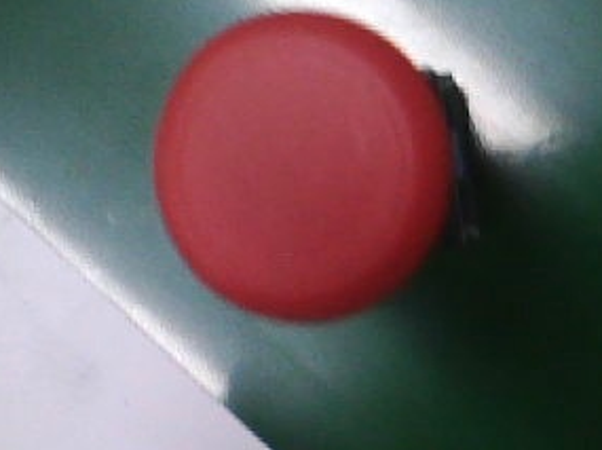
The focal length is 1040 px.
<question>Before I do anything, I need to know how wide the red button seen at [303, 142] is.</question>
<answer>3.0 centimeters</answer>
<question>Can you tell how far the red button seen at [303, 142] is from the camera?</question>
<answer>10.4 centimeters</answer>
